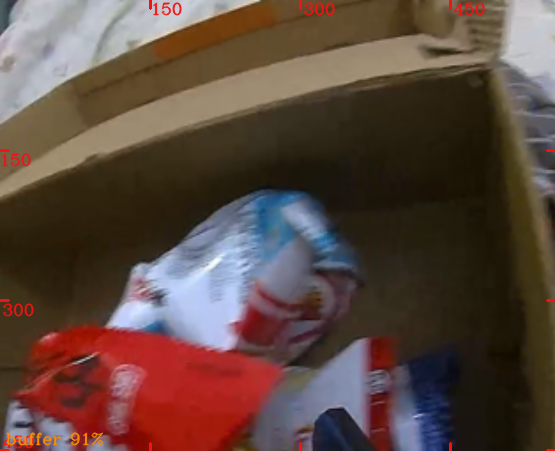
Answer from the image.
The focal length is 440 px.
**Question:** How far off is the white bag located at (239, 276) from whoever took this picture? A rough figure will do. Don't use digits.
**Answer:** fourteen centimetres

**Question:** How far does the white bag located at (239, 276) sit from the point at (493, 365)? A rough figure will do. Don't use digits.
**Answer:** thirteen centimetres

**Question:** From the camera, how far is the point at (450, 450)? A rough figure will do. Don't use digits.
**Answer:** fifteen centimetres

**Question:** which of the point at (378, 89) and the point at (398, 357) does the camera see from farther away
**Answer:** the point at (398, 357)

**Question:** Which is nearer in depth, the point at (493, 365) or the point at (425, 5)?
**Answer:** the point at (493, 365)

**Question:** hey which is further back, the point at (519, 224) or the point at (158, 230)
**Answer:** the point at (158, 230)

